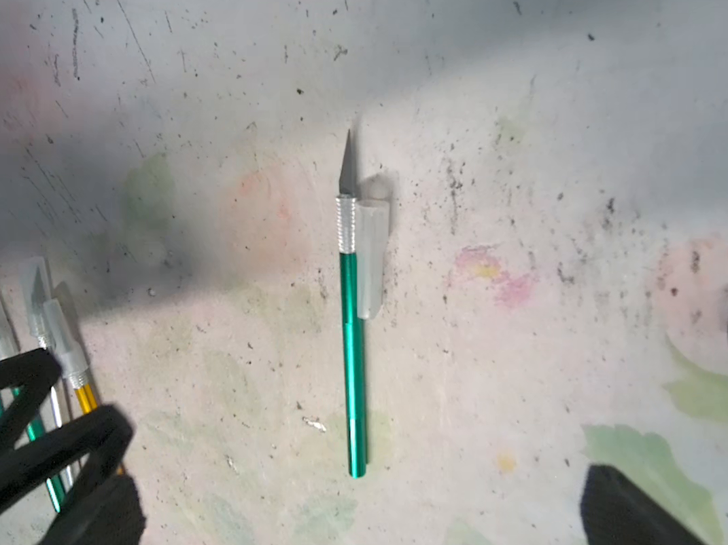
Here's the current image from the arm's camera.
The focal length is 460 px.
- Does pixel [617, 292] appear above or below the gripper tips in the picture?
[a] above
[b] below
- a
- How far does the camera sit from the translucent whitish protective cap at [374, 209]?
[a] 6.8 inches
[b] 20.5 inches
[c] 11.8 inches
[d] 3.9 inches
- a
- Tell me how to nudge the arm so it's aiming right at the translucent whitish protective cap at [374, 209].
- 0.3 inches right and 0.7 inches up
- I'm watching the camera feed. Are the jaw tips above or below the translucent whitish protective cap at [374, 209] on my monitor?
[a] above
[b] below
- b
